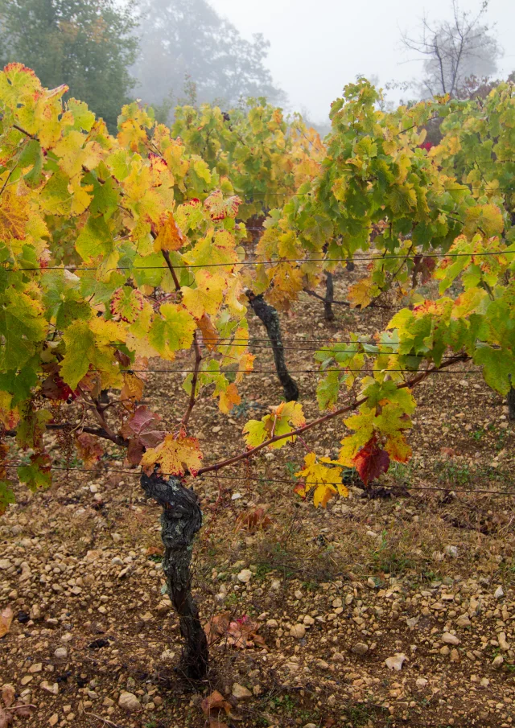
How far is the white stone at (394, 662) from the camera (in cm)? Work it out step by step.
Edges: (385, 660), (406, 660)
Actual size ~ 9.4 cm
Size in pixels = 406 - 385 = 21 px
Focal length ~ 530 px
Distance = focal length * actual size / size in pixels = 530 * 9.4 / 21 = 237.2 cm
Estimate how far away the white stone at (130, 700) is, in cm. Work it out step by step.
Edges: (117, 703), (140, 703)
Actual size ~ 9.4 cm
Size in pixels = 140 - 117 = 23 px
Distance = focal length * actual size / size in pixels = 530 * 9.4 / 23 = 216.6 cm
